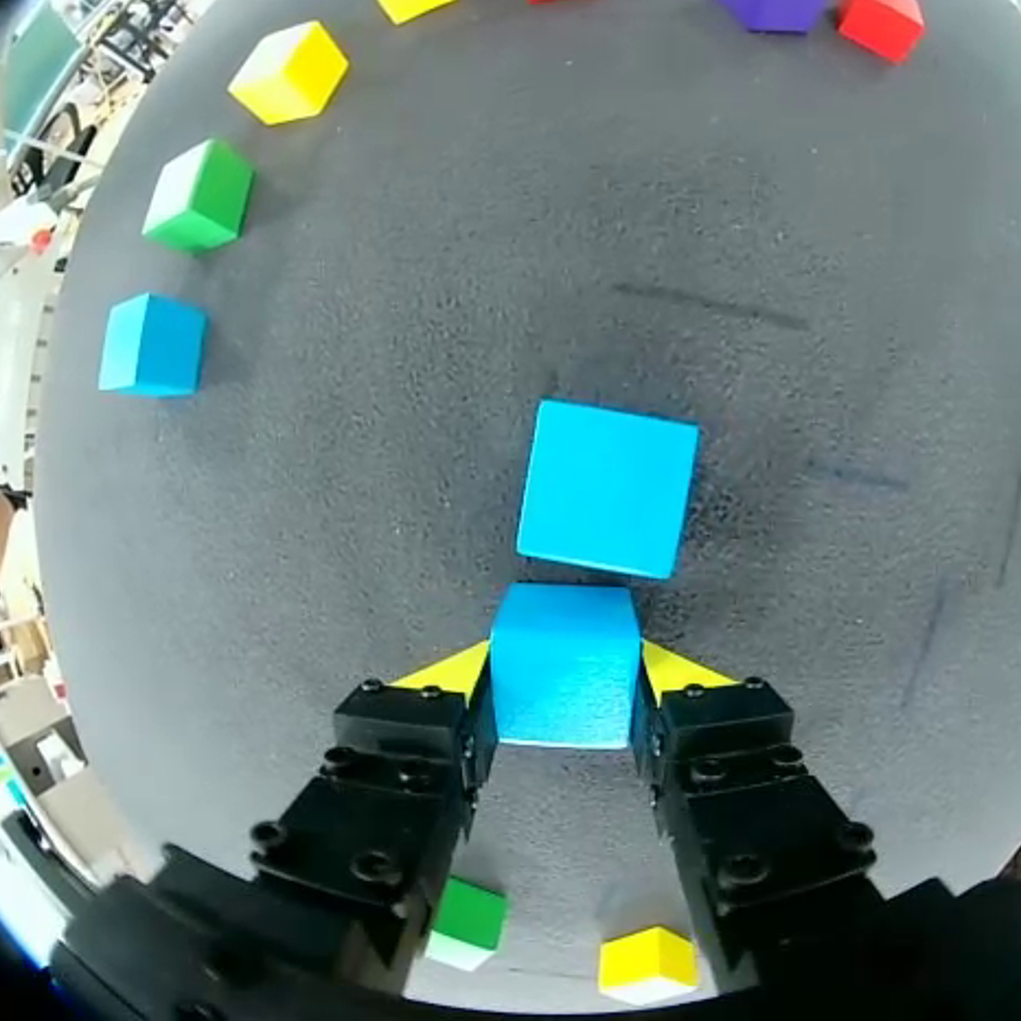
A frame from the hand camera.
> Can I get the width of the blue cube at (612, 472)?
2.9 cm
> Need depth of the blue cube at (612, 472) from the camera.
8.4 cm
